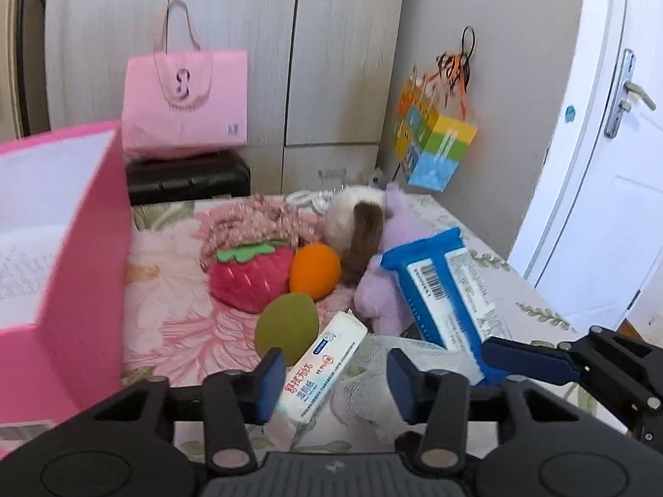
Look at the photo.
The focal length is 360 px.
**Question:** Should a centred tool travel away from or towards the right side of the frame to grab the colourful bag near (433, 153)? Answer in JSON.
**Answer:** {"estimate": "towards"}

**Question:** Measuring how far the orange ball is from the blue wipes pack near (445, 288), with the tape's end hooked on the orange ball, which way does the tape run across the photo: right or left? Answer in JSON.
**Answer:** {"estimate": "right"}

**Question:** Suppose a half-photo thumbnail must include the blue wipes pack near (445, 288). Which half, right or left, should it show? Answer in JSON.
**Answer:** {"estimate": "right"}

